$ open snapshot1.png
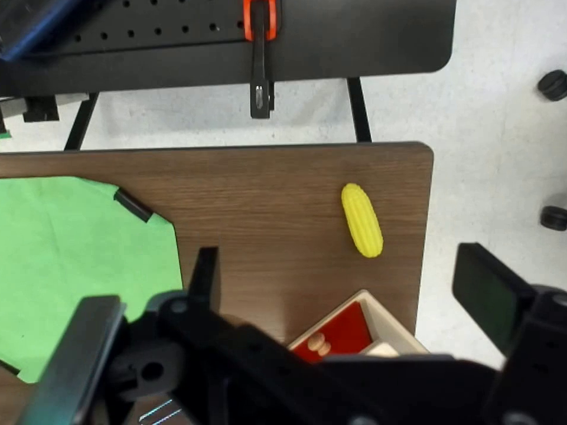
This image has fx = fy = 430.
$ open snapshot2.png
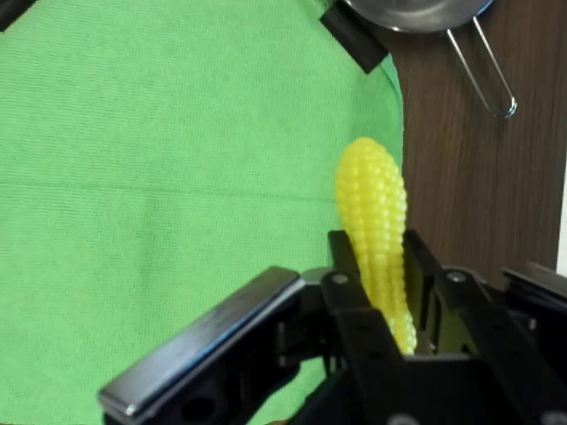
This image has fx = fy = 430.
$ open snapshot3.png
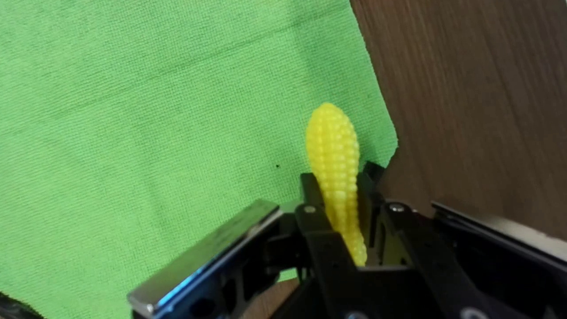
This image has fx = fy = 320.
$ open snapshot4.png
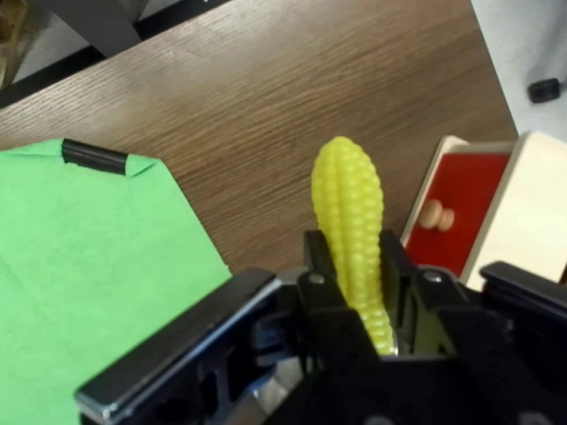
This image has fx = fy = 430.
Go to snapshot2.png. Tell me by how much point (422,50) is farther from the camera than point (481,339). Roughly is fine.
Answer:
20 cm
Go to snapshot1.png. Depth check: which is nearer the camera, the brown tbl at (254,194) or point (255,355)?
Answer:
point (255,355)
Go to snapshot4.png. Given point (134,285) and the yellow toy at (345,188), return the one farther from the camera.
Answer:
point (134,285)
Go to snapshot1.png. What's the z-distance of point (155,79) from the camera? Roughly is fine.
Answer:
42 cm
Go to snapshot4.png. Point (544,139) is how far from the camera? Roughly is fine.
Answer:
28 cm
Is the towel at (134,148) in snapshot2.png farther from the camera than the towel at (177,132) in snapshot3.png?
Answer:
yep
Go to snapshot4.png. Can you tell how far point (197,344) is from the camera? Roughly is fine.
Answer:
10 cm
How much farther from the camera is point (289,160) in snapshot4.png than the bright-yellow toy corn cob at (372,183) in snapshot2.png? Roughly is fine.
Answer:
21 cm
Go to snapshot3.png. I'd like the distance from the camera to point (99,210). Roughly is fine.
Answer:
21 cm
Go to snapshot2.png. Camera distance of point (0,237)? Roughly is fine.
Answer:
26 cm
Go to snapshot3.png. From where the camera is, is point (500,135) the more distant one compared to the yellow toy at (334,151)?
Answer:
yep
